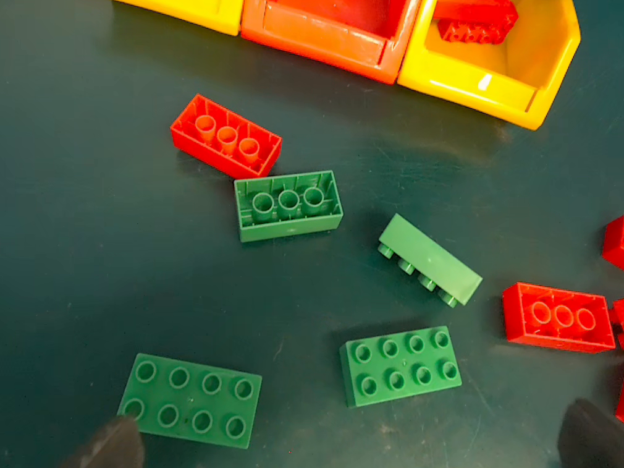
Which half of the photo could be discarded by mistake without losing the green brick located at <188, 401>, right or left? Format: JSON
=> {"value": "right"}
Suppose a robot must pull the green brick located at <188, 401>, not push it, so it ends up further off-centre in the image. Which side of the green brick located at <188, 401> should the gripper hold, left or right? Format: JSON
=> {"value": "left"}
